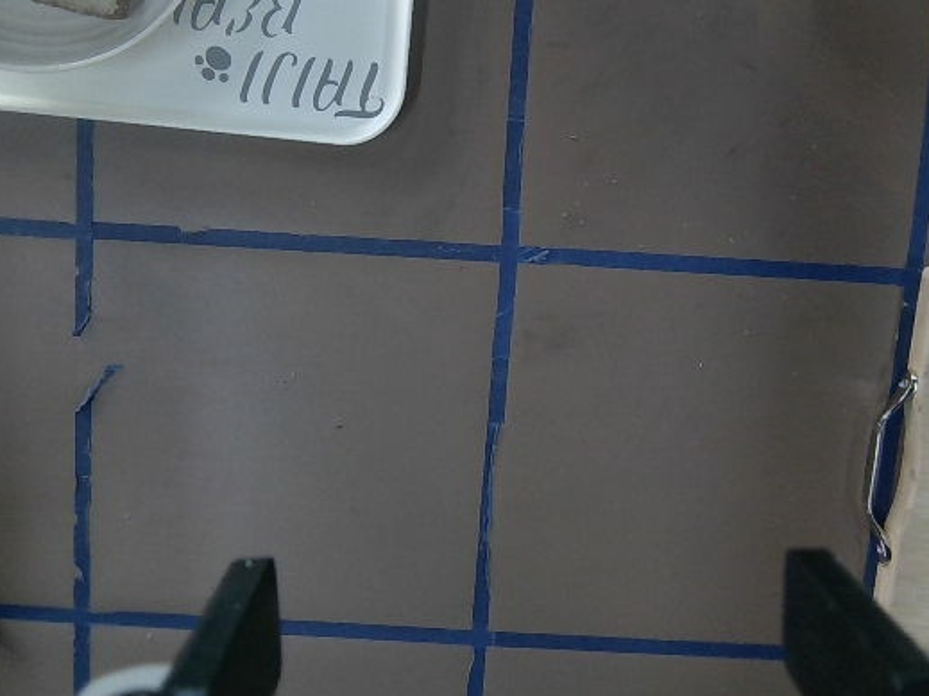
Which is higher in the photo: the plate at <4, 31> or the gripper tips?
the plate at <4, 31>
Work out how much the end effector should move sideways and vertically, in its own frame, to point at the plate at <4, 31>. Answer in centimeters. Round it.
left: 27 cm; up: 16 cm
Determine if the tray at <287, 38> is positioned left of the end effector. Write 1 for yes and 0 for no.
1
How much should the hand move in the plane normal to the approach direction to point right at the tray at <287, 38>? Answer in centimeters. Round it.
left: 11 cm; up: 15 cm
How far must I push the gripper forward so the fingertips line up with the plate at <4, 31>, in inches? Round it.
13 in
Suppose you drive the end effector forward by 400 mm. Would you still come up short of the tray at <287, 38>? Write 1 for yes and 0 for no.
0
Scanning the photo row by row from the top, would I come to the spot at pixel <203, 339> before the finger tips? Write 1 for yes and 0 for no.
1
